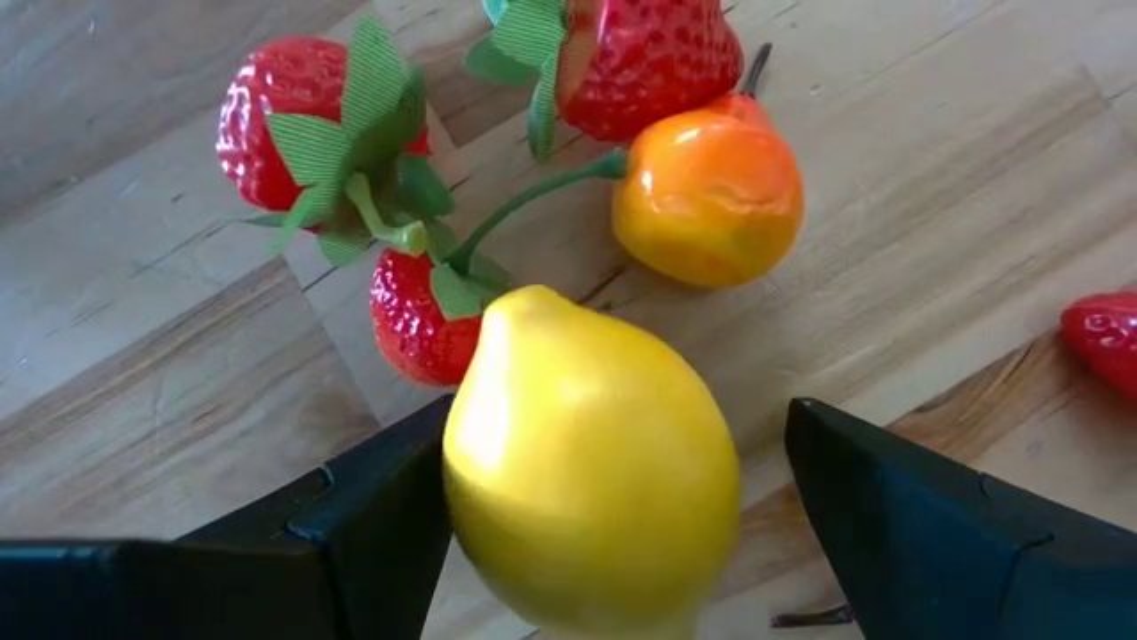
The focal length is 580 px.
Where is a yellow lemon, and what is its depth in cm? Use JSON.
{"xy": [592, 466], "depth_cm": 7.1}
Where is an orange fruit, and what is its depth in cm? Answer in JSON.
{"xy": [706, 192], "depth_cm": 8.3}
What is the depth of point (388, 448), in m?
0.079
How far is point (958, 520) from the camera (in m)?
0.062
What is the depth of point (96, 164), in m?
0.111
